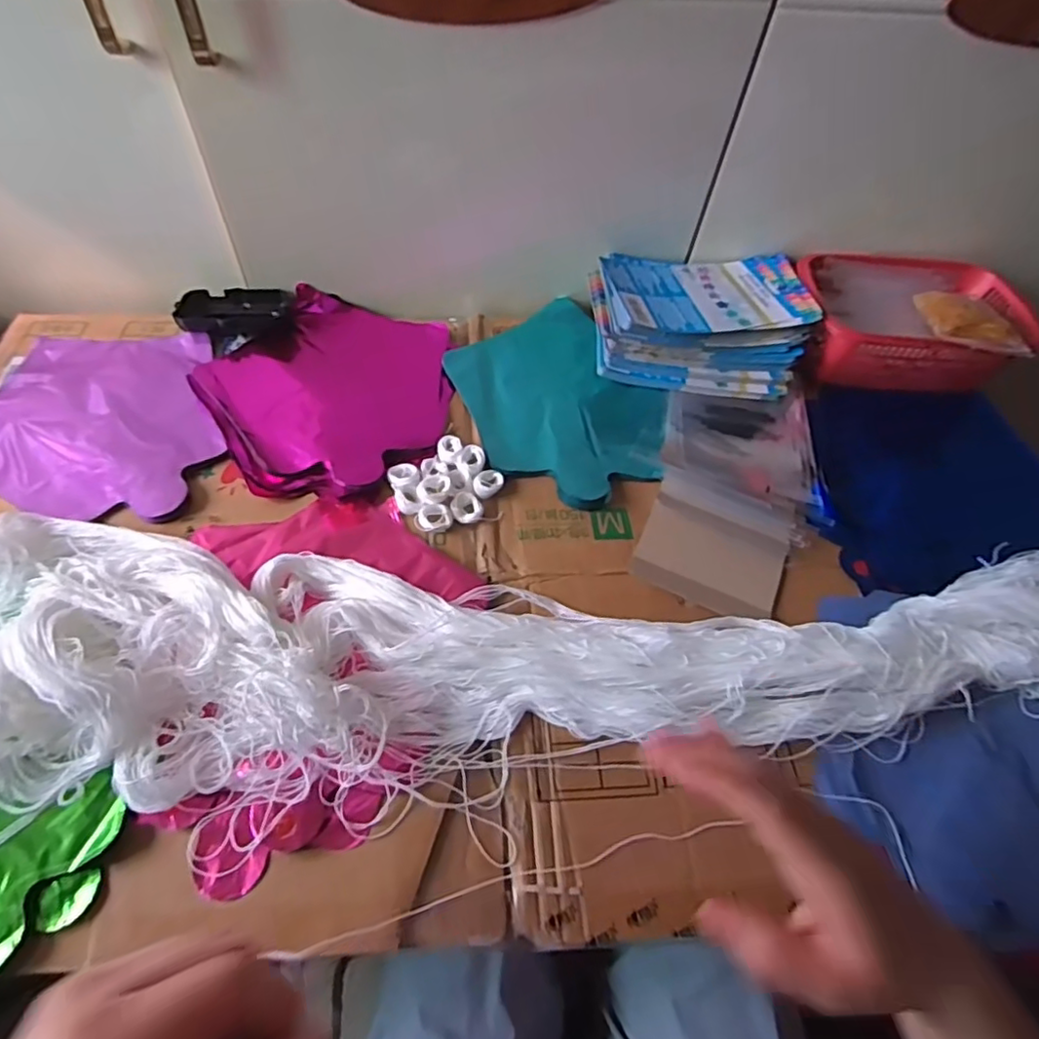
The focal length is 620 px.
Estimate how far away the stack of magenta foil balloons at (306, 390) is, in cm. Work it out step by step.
Endpoints: (191, 387), (452, 387)
Real span ≈ 25.0 cm
Span in pixels = 452 - 191 = 261 px
Depth = focal length · real span / span in pixels = 620 · 25.0 / 261 = 59.4 cm
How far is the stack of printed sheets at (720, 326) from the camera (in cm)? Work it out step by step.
Endpoints: (592, 314), (822, 314)
Real span ≈ 23.2 cm
Span in pixels = 822 - 592 = 230 px
Depth = focal length · real span / span in pixels = 620 · 23.2 / 230 = 62.5 cm
